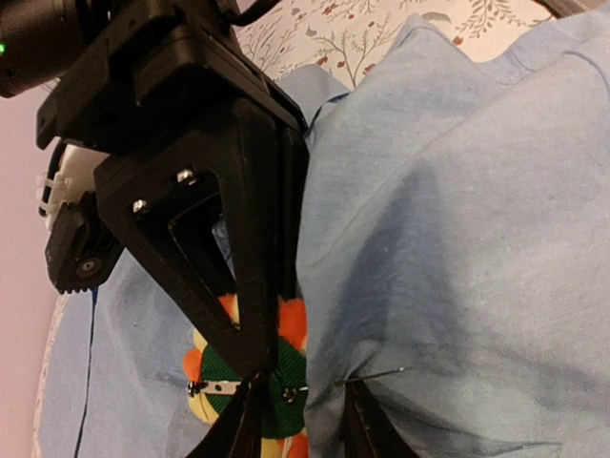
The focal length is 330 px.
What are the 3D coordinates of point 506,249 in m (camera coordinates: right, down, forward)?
(0.053, 0.006, 0.073)

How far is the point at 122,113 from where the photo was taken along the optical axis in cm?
7.8

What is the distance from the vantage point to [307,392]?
90 mm

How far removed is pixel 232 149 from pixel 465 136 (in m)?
0.063

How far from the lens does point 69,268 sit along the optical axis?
131 millimetres

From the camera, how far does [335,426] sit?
87 mm

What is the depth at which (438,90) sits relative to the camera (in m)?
0.101

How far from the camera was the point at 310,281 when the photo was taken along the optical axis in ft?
0.292

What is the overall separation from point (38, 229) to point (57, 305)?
15.0cm

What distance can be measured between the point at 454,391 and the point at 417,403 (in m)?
0.012

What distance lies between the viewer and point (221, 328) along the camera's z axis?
9.7 centimetres

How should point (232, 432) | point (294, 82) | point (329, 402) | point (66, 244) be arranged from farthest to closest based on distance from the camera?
point (294, 82) → point (66, 244) → point (329, 402) → point (232, 432)

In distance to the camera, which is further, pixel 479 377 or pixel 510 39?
pixel 510 39

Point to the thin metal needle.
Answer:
[371, 377]

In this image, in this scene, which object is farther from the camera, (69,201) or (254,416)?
(69,201)

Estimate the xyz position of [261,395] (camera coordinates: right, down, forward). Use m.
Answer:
(-0.012, 0.053, 0.090)

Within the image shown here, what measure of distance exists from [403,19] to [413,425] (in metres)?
0.232

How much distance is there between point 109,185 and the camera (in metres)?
0.096
